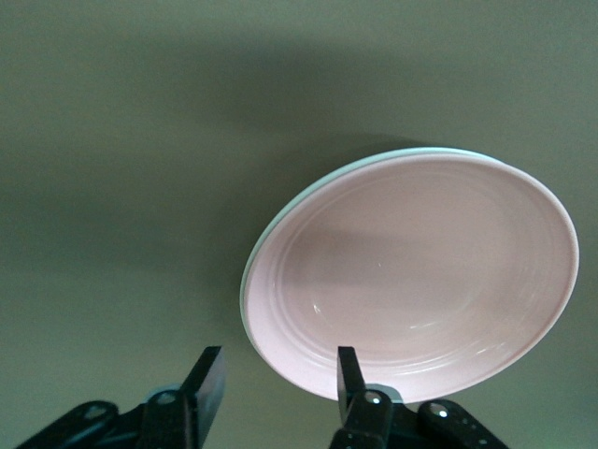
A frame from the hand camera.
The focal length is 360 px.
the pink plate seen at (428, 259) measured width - 21 cm.
